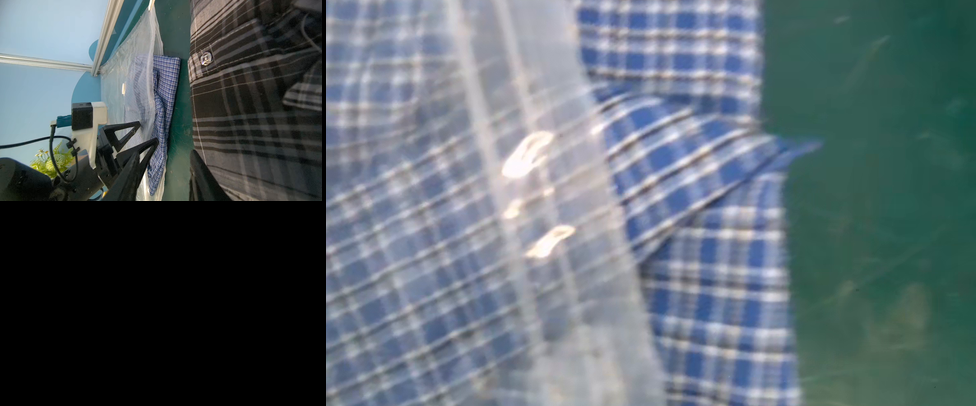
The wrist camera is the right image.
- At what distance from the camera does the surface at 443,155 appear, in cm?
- Around 9.7cm.
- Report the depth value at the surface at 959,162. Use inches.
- The surface at 959,162 sits about 5.4in away.
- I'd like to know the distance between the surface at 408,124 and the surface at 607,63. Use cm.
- Around 3.9cm, point to point.
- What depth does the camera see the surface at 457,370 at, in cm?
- Roughly 10.1cm.
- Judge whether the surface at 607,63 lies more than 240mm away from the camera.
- No.
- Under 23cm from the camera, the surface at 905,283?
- Yes.
